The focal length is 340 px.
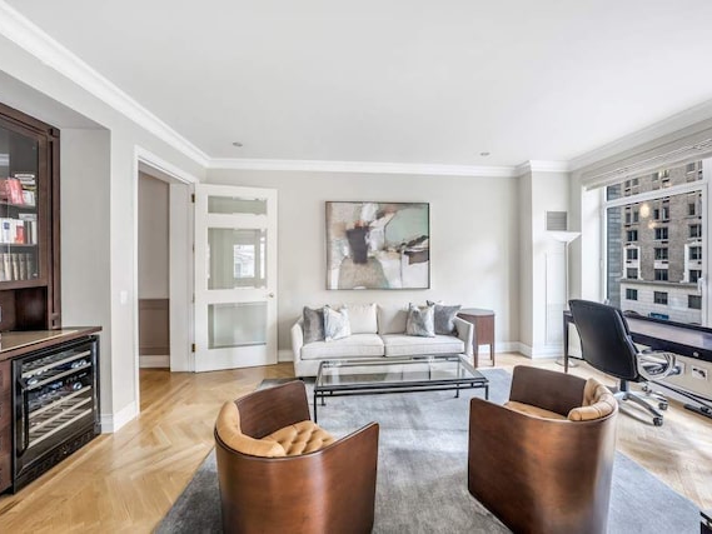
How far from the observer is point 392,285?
15.0ft

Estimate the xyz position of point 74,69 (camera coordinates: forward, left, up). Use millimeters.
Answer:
(2366, 1877, 1325)

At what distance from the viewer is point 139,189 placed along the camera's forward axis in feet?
14.0

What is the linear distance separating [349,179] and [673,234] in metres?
3.66

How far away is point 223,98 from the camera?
2809 mm

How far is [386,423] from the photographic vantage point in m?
2.78

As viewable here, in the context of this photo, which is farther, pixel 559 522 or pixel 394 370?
pixel 394 370

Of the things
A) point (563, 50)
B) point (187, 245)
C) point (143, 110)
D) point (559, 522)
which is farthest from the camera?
point (187, 245)

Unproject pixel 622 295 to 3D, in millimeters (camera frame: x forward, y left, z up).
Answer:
(3984, -3284, -354)

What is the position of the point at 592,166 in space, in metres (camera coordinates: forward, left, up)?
(4.08, -2.97, 1.25)

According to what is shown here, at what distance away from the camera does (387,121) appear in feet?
10.5

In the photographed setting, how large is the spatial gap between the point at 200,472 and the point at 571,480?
2116 mm

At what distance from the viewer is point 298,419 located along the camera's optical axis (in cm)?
204

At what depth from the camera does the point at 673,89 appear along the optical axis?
8.23ft

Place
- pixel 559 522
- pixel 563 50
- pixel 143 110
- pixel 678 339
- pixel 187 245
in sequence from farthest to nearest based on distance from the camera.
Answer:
pixel 187 245 → pixel 143 110 → pixel 678 339 → pixel 563 50 → pixel 559 522

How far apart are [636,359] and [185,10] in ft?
12.5

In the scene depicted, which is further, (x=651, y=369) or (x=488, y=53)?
(x=651, y=369)

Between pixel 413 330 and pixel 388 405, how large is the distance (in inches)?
43.3

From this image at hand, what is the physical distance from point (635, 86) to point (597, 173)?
67.7 inches

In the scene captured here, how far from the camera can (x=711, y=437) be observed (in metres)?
2.43

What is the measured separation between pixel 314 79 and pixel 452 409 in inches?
115

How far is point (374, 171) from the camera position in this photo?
4594mm

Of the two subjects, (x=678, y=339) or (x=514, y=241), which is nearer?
(x=678, y=339)
